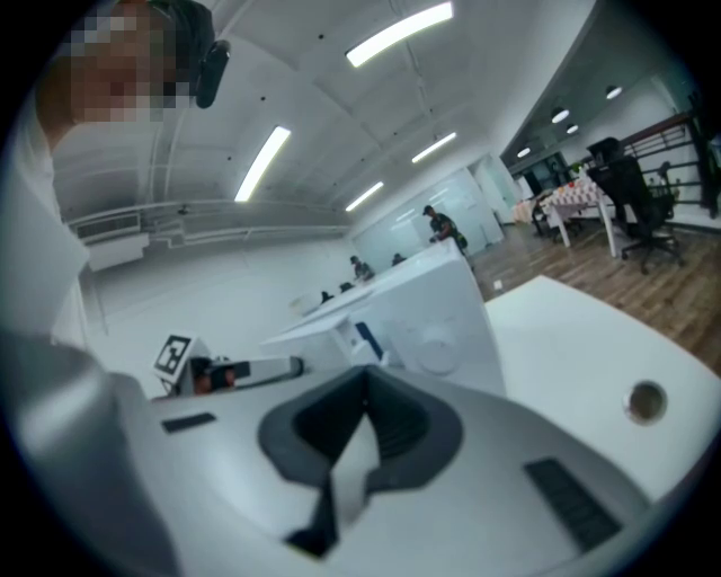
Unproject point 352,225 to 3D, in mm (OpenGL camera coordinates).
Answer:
(-433, 1966, -5726)

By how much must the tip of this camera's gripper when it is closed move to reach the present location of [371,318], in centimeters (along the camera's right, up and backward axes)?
(1.6, 0.6, -11.0)

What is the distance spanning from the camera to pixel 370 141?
11.282ft

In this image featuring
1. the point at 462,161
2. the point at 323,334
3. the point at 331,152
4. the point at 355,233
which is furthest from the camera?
the point at 355,233

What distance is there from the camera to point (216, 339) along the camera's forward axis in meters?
2.113

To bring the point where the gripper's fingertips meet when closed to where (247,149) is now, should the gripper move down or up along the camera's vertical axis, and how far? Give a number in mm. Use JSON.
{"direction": "up", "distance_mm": 2194}

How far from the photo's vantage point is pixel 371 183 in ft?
16.044

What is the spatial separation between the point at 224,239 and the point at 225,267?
55.9 centimetres

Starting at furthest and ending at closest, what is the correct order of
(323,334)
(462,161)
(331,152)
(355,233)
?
(355,233), (462,161), (331,152), (323,334)

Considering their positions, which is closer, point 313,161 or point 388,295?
point 388,295

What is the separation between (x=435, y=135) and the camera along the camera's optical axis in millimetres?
3580

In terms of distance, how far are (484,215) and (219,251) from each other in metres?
6.402

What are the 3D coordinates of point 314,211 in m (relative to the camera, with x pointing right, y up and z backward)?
(-1.525, 2.185, -4.878)

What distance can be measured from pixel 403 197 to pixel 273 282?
4.292 meters

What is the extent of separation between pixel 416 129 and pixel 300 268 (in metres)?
4.625

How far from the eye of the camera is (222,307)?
238.0cm

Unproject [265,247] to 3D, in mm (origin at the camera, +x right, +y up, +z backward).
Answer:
(-2239, 789, -3470)

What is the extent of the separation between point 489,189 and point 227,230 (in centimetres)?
625.5

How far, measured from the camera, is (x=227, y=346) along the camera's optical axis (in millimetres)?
2193

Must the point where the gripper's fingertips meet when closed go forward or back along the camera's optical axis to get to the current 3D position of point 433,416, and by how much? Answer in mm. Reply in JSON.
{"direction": "back", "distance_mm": 56}

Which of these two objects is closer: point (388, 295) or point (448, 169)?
point (388, 295)

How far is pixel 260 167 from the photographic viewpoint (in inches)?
65.96

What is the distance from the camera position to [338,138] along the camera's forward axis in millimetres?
2950

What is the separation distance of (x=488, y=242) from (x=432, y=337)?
5360mm

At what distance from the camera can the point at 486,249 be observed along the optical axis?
406.8 centimetres

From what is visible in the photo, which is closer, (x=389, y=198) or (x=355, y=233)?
(x=389, y=198)

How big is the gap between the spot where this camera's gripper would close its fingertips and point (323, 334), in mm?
49
